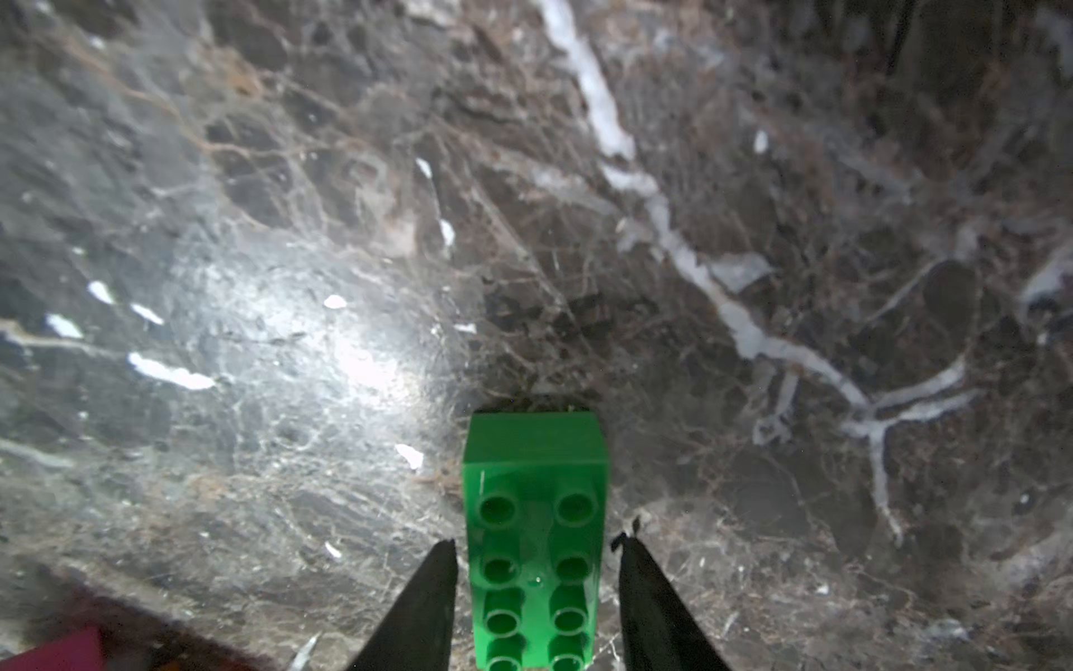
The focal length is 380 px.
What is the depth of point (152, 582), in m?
0.112
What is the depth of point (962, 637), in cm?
13.6
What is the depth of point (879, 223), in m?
0.083
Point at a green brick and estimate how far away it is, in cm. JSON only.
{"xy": [534, 464], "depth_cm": 8.0}
